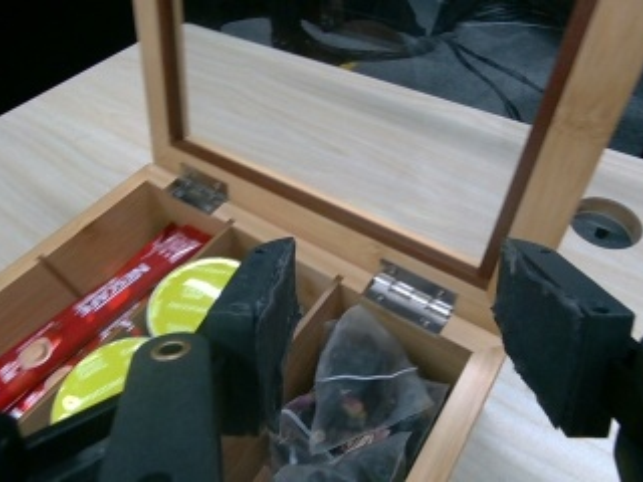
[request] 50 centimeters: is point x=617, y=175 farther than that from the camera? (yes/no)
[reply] No.
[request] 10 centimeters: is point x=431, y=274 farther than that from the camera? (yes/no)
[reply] Yes.
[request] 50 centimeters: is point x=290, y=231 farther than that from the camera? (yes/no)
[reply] No.
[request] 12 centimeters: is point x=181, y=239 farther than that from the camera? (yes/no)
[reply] Yes.
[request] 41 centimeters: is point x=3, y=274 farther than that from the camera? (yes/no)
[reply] No.
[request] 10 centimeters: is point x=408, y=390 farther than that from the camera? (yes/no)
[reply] Yes.
